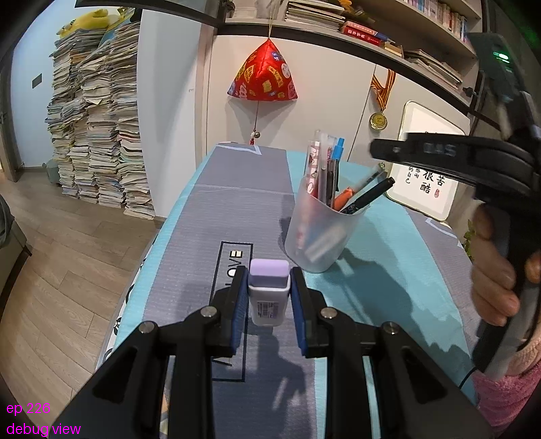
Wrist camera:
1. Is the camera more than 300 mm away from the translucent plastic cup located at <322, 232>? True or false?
false
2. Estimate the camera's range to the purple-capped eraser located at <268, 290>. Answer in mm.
112
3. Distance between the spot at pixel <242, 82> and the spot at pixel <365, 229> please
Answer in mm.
471
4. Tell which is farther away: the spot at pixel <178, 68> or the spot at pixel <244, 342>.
spot at pixel <178, 68>
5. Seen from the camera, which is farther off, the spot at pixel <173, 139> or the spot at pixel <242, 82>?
spot at pixel <173, 139>
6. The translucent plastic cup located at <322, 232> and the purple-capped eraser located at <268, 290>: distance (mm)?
103
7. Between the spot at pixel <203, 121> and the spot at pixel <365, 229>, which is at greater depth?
spot at pixel <203, 121>
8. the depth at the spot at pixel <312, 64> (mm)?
492
